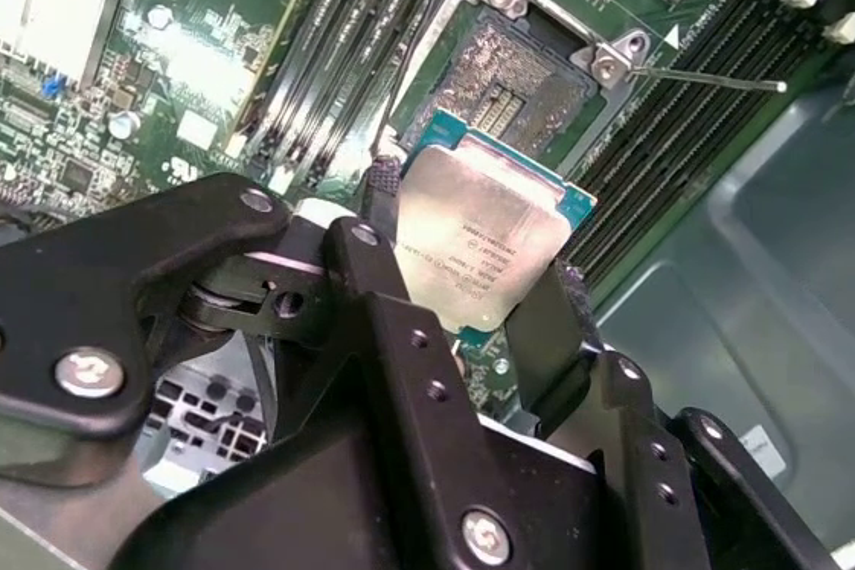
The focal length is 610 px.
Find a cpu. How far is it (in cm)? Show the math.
Location: (485, 230)
Edge pixels: (400, 188), (541, 275)
Apparent size = sqrt((541 - 400)**2 + (275 - 188)**2) = 166 px
Physical size ~ 4.2 cm
Distance = focal length * physical size / apparent size = 610 * 4.2 / 166 = 15.4 cm
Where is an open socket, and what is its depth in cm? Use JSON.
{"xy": [521, 70], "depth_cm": 21.8}
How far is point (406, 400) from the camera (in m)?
0.074
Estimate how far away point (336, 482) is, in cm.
6.7
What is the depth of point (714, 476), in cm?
10.3
